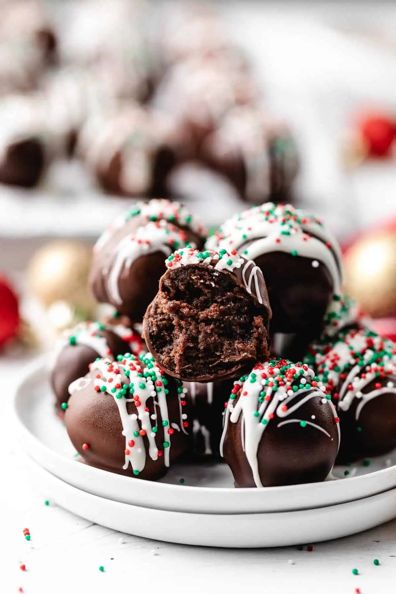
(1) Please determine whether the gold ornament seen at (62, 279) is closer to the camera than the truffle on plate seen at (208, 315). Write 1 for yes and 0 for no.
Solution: 0
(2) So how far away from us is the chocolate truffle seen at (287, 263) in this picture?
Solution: about 28.6 cm
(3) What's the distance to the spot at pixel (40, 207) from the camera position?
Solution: about 50.3 cm
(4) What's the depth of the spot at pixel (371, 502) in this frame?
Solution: about 25.9 cm
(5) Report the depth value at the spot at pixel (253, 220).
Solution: about 29.2 cm
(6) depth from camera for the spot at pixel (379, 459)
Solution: about 28.4 cm
